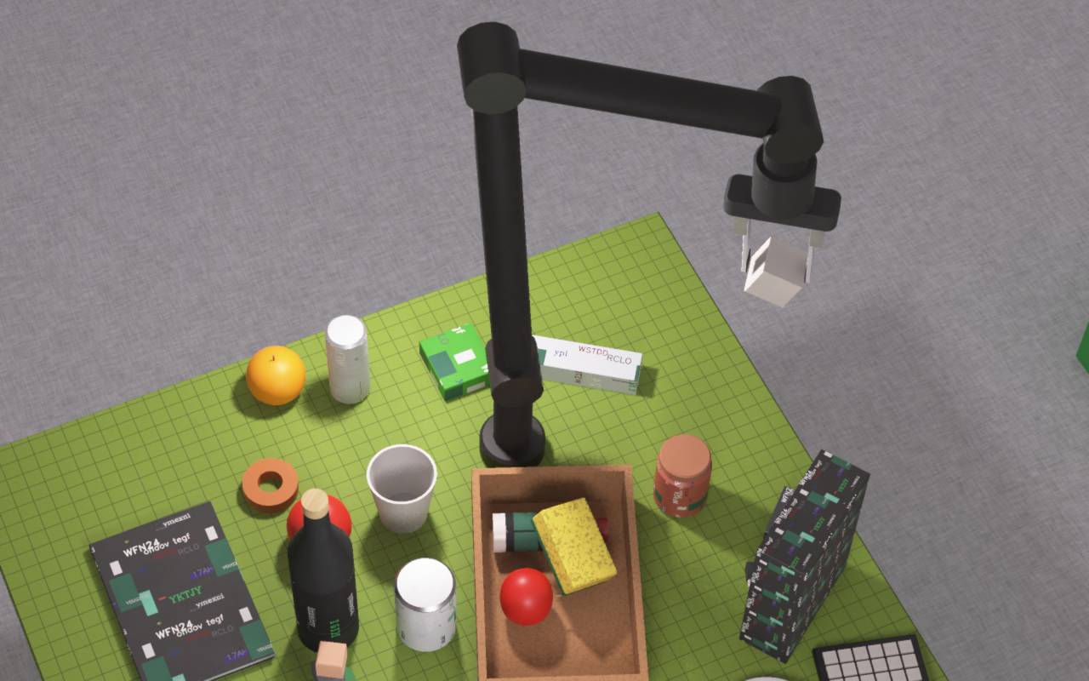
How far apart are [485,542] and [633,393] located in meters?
0.297

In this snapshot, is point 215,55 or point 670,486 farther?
point 215,55

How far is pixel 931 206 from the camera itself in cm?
414.4

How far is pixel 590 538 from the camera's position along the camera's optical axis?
2868 mm

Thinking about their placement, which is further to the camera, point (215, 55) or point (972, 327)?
point (215, 55)

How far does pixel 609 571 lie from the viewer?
2860 millimetres

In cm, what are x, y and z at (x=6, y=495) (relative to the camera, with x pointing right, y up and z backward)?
(-68.2, -19.6, -296.8)

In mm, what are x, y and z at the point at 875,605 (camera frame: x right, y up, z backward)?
(412, -329, -2909)

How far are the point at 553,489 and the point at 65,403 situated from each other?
1.213m

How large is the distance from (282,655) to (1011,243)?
1.777 metres

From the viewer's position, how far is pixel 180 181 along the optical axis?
13.557 feet

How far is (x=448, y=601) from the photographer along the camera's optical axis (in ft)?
9.112

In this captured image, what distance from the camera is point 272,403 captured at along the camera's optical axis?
3029mm

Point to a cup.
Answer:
[401, 486]

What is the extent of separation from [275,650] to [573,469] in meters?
0.429

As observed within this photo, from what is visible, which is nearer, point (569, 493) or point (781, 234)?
point (569, 493)

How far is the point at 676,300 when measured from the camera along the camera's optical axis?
3.170 metres

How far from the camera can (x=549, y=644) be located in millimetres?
2863

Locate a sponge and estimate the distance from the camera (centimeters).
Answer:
(573, 546), 285.3 centimeters
